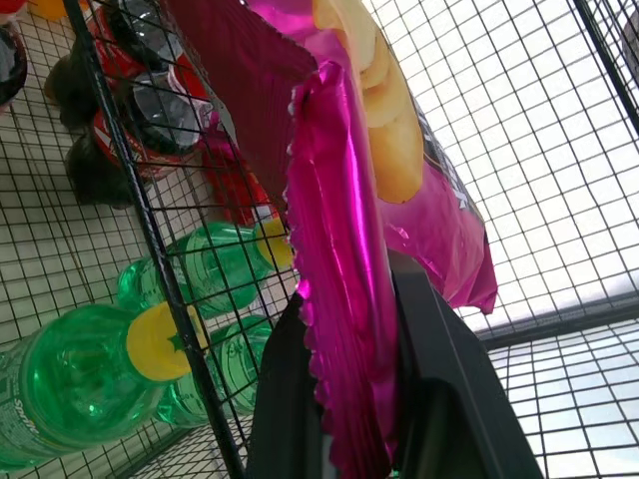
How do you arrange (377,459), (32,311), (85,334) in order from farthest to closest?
1. (32,311)
2. (85,334)
3. (377,459)

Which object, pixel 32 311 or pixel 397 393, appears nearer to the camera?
pixel 397 393

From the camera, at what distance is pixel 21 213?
282 millimetres

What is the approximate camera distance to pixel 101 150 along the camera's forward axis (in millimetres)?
281

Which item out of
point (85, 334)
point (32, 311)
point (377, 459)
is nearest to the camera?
point (377, 459)

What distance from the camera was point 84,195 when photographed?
0.317m

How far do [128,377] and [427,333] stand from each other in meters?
0.142

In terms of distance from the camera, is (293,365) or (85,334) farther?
(85,334)

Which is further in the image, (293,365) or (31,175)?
(31,175)

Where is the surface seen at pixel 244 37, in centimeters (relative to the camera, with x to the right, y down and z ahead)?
(-1.6, -4.4, 8.6)

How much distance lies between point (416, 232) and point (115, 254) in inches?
11.49

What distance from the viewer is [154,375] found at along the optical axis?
0.162 metres

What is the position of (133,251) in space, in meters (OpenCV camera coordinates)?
(-0.162, 0.013, 0.346)

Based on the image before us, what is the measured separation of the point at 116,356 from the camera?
15.9cm

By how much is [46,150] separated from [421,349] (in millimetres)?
356

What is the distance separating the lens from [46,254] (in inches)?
11.21

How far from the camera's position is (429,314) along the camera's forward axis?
66mm

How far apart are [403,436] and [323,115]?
2.04 inches

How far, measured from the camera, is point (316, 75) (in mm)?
63

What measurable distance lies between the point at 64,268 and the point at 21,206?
0.054 meters

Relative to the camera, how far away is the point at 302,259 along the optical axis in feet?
0.202

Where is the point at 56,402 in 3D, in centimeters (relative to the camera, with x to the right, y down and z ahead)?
(-10.8, 6.9, 16.1)

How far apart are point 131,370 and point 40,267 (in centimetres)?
17.3
